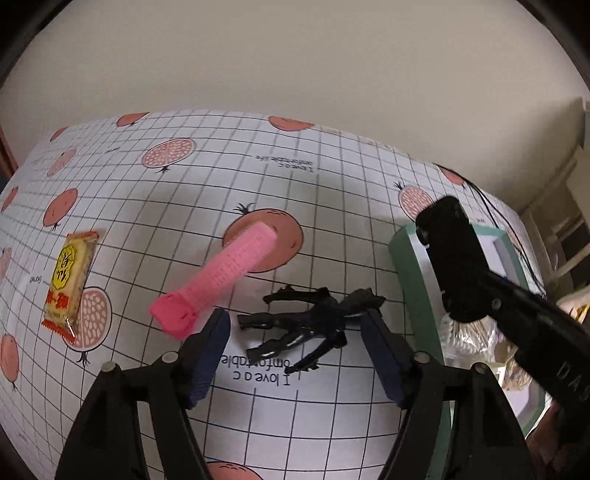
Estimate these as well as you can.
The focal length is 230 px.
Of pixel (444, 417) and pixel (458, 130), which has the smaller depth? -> pixel (444, 417)
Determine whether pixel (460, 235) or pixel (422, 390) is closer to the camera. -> pixel (422, 390)
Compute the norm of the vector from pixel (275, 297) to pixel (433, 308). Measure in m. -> roughly 0.12m
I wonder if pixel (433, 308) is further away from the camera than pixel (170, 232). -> no
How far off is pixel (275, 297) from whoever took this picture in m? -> roughly 0.17m
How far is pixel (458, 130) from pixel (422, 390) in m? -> roughly 0.45m
